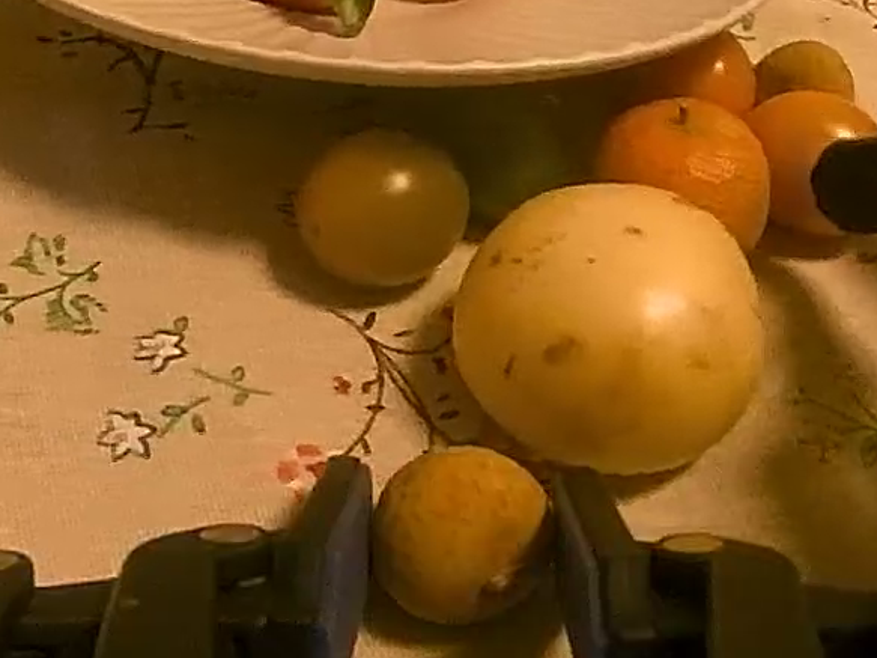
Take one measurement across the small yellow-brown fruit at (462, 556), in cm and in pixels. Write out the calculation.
Actual span: about 2.5 cm
Edge pixels: (462, 447), (462, 628)
Apparent span = 628 - 447 = 181 px
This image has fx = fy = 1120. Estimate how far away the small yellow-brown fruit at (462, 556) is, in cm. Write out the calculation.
Depth = focal length * actual span / apparent span = 1120 * 2.5 / 181 = 15.5 cm
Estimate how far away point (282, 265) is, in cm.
20.7
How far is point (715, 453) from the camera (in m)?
0.19
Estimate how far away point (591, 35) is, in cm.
22.7
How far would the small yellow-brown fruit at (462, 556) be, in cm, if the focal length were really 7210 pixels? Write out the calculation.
Depth = focal length * actual span / apparent span = 7210 * 2.5 / 181 = 99.6 cm
